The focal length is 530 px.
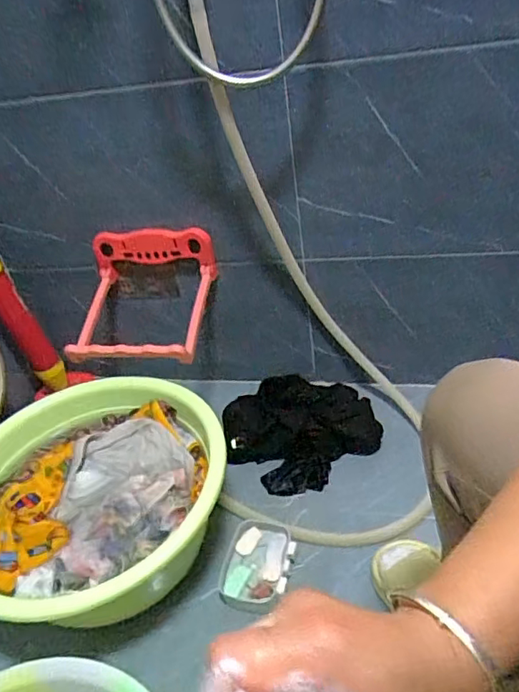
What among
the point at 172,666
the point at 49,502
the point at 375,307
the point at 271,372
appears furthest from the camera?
the point at 271,372

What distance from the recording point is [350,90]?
2.542 feet

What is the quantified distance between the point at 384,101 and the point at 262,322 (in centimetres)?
45.8

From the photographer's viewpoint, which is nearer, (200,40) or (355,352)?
(200,40)

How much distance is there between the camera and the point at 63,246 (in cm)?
102.6

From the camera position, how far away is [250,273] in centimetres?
100.1

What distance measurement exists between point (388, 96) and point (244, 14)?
0.801 feet

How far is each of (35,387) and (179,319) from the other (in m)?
0.363

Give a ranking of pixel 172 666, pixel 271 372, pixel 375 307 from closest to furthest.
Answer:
1. pixel 172 666
2. pixel 375 307
3. pixel 271 372

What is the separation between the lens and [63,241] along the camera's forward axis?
1020 millimetres

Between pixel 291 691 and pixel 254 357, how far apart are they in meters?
0.914

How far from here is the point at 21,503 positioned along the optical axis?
786mm

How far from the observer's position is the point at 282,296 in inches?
40.42

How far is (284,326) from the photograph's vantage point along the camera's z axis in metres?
1.065

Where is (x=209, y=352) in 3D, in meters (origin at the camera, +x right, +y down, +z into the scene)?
(-0.109, 0.013, 1.153)

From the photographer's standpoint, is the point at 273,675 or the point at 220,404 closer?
the point at 273,675

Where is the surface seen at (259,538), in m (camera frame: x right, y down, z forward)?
(-0.001, 0.291, 0.809)

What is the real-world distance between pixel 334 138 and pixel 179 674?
0.793 m

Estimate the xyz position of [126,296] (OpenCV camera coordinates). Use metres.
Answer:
(-0.265, -0.099, 1.064)

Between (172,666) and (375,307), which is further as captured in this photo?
(375,307)

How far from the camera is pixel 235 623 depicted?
742mm

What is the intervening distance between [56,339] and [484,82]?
90.4 centimetres

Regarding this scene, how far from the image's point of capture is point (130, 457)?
838 mm
